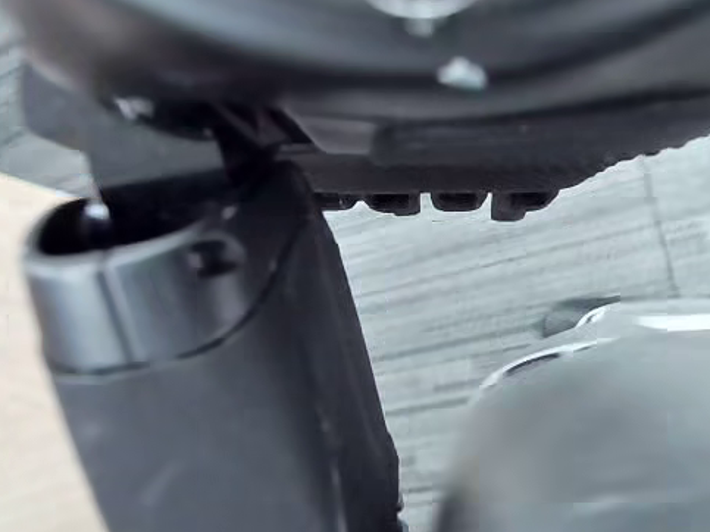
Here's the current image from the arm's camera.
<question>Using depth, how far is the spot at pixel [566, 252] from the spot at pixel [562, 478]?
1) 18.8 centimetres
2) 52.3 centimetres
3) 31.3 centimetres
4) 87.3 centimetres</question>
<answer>2</answer>
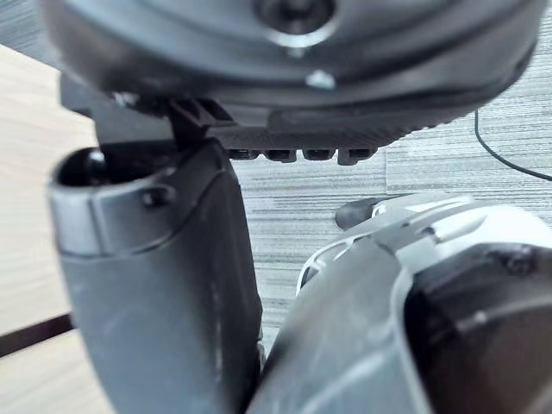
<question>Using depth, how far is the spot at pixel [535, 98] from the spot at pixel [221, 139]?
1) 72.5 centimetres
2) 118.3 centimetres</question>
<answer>1</answer>
